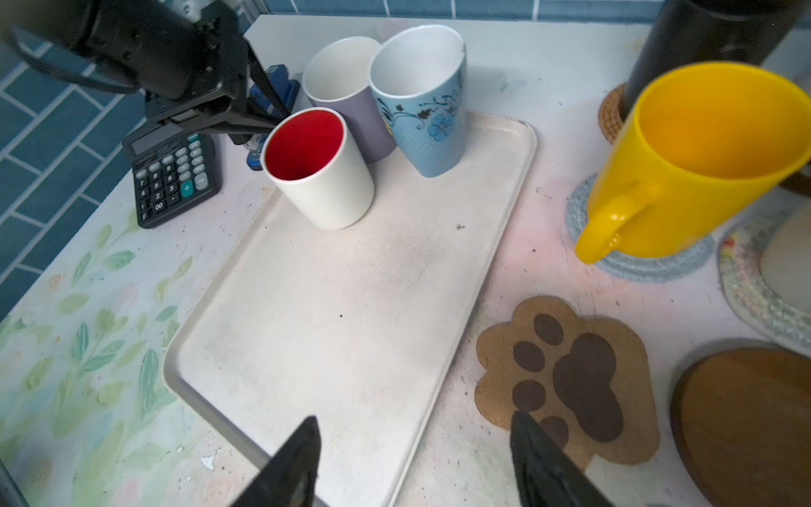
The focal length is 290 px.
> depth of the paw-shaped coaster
0.214 m
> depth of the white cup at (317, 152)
0.296 m
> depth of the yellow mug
0.192 m
